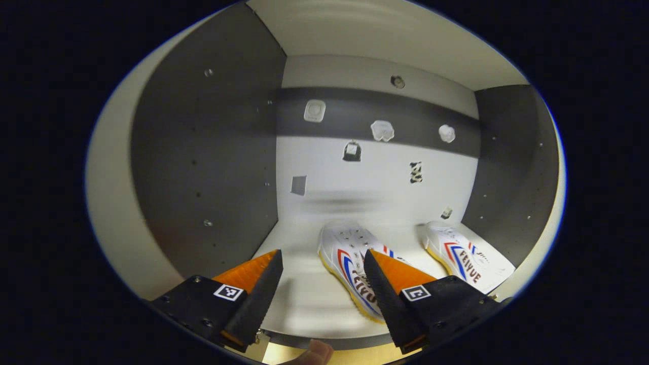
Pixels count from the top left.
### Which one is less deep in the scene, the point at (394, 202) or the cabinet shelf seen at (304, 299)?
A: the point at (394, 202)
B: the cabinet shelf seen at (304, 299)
B: the cabinet shelf seen at (304, 299)

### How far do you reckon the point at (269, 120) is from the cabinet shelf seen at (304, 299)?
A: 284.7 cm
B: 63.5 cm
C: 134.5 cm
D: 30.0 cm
D: 30.0 cm

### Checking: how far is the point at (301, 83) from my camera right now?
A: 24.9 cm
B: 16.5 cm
A: 24.9 cm

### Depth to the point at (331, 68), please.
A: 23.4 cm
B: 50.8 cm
A: 23.4 cm

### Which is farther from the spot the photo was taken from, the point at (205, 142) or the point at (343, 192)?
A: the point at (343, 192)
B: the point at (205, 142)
A: the point at (343, 192)

